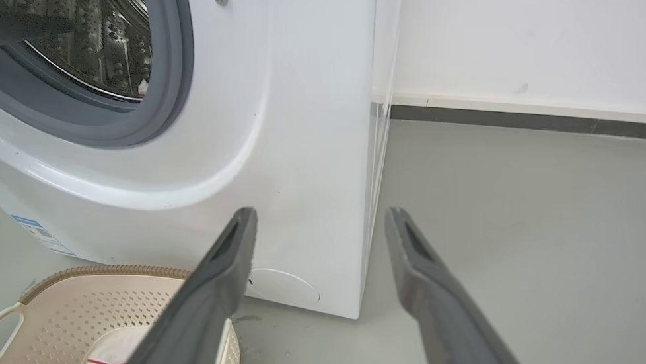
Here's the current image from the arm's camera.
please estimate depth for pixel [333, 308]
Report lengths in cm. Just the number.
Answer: 47.8
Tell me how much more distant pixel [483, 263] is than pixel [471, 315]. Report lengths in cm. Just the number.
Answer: 50.0
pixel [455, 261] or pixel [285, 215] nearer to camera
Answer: pixel [285, 215]
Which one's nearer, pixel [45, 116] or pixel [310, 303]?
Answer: pixel [45, 116]
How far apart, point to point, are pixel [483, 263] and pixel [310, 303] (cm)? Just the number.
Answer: 31.8
